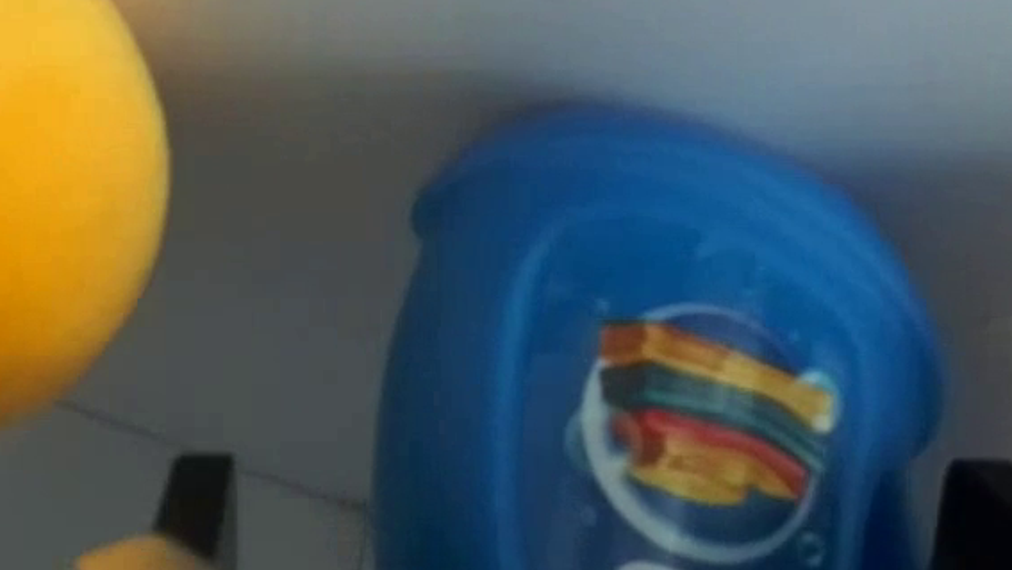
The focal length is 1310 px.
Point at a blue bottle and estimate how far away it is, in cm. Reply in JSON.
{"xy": [659, 417], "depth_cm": 14.6}
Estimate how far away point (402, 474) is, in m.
0.152
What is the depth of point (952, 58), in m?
0.147
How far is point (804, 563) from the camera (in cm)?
14.6
